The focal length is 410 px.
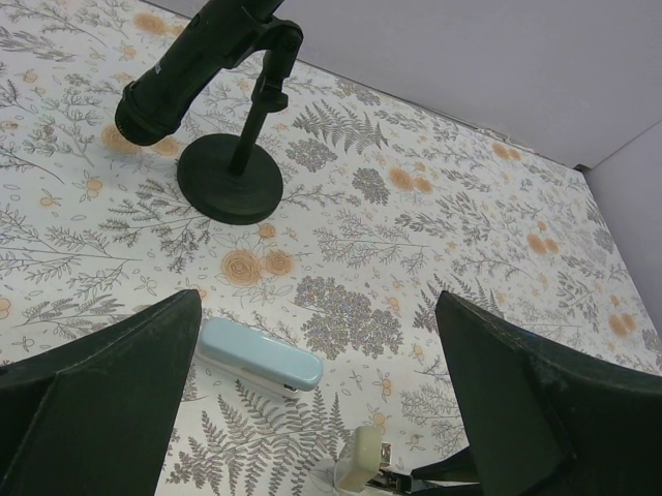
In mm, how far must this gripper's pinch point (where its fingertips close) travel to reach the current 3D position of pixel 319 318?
268

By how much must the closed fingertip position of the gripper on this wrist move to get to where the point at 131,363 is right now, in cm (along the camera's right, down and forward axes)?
(-4.4, 0.9, -5.3)

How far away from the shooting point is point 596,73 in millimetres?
693

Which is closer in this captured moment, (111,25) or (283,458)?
(283,458)

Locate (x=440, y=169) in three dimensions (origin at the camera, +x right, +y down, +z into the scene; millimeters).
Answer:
(183, -128, 634)

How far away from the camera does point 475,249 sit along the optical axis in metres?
0.576

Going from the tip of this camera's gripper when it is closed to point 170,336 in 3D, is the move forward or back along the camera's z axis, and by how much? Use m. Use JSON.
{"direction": "back", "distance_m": 0.029}

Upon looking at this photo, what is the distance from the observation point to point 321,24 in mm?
595

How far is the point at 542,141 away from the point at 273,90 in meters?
0.703

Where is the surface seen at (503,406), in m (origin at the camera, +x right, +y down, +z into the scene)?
(0.043, 0.037, 0.096)

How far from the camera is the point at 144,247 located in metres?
0.369

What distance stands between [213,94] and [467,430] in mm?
488

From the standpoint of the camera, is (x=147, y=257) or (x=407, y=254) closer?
(x=147, y=257)

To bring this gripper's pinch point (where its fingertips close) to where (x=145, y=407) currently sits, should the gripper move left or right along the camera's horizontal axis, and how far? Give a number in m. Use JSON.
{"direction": "left", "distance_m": 0.044}

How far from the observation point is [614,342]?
61.7 cm

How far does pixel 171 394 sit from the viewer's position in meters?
0.121

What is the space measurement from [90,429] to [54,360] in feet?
0.052

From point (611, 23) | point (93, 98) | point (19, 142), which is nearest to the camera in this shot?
point (19, 142)

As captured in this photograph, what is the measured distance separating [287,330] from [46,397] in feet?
1.079

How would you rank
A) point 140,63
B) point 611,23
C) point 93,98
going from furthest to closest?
point 611,23 > point 140,63 > point 93,98

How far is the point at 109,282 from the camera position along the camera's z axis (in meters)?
0.341

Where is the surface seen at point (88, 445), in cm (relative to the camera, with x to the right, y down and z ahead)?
(-4.6, 3.8, 7.9)

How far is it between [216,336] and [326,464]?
0.148m

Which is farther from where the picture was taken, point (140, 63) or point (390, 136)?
point (390, 136)

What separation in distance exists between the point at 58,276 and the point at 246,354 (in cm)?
16.7

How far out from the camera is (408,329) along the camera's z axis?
1.493ft

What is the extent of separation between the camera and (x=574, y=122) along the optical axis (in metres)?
0.787
